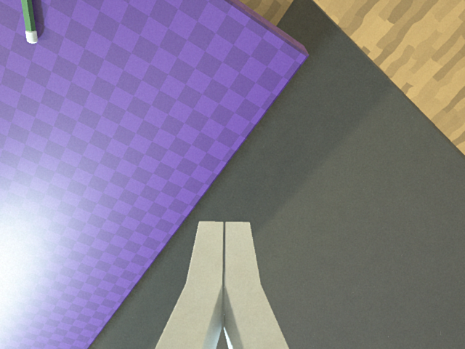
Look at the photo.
Q: Please check if the fingers are aligned to the surface at (120, 44) within 50 mm.
A: No.
Q: how far from the surface at (333, 286) are the gripper tips right now
Report lengths in millimeters. Leave out the unit.
A: 255
Q: What direction, left or right, puts the gripper in line with the surface at (180, 202)?
A: left
Q: Along the approach direction, how far must the gripper still advance to reach the surface at (180, 202), in millimeters? Leave out the unit.
A: 201
